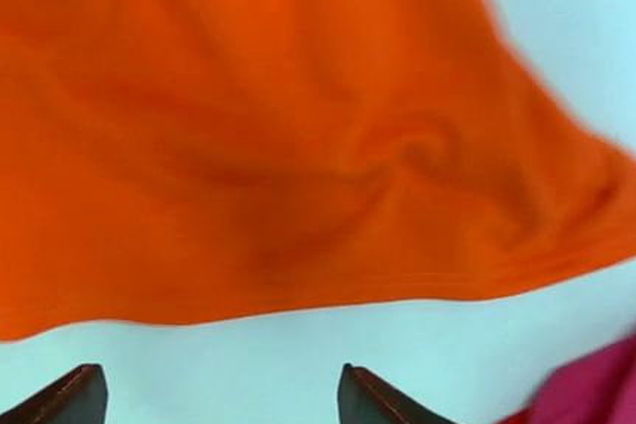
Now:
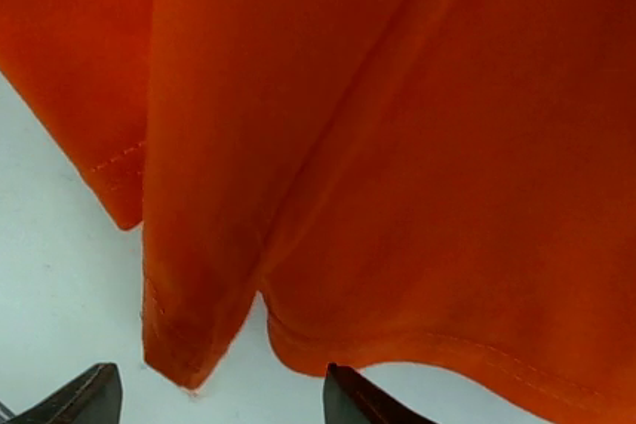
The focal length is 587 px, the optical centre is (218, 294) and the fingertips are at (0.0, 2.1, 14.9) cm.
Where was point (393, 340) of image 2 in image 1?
[69, 300]
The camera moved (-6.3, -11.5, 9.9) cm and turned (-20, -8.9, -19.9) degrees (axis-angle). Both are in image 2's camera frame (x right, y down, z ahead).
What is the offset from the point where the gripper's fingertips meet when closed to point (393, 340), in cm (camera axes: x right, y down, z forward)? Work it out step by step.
Same point in image 1: (69, 300)
Lens distortion: small
With the camera's turn undone = (69, 300) rotated by (20, 8.9, 19.9) degrees = (199, 55)
Parallax in y = 55 - 340 = -285 px
Pixels from centre = 55 - 294 = -239 px
Depth = (focal length * move down - pixels from centre * move ahead) / parallax = (587 * (-11.5) - (-239) * 9.9) / (-285) = (-6750.5 - (-2366.1)) / (-285) = -4384.4 / (-285) = 15.4 cm
Right of the camera = (x - centre x) * depth / focal length = (393 - 218) * 15.4 / 587 = 4.6 cm
Down from the camera = (y - centre y) * depth / focal length = (340 - 294) * 15.4 / 587 = 1.2 cm
Offset = (right, down, depth) - fingertips = (4.6, 1.2, 15.4) - (0.0, 2.1, 14.9) = (4.6, -0.9, 0.5) cm
Between the fingers? maybe
